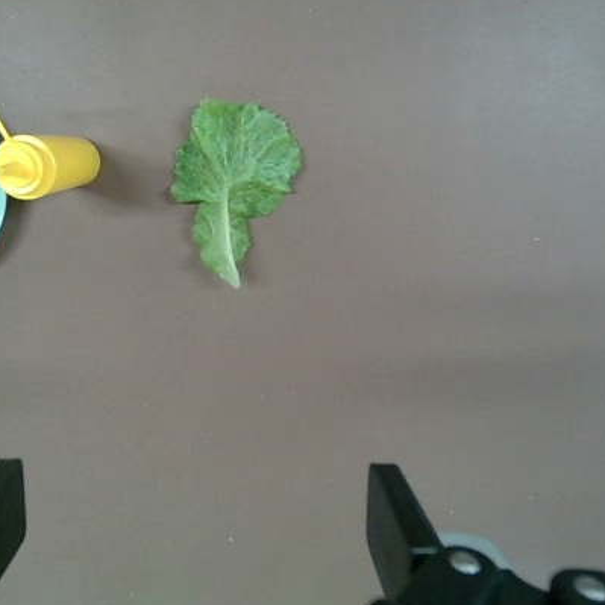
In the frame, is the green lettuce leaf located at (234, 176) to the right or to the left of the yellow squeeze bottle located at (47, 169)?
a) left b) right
b)

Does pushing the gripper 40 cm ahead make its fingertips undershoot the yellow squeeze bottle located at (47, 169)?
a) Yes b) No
b)

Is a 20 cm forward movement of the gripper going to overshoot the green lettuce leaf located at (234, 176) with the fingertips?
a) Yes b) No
b)

